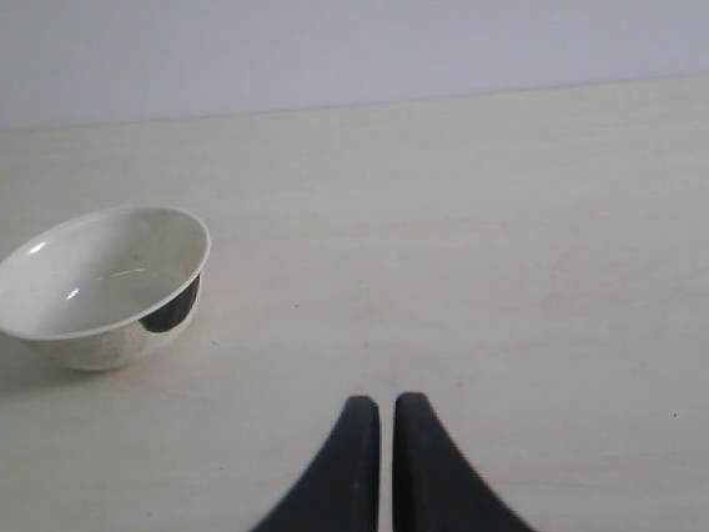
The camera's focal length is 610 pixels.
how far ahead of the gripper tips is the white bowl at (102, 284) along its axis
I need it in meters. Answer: Around 0.29 m
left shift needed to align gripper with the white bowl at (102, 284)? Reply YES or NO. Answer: YES
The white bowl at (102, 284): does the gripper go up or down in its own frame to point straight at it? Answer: Down
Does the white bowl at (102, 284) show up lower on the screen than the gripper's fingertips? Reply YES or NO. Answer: NO
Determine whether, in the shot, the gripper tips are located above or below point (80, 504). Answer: Above
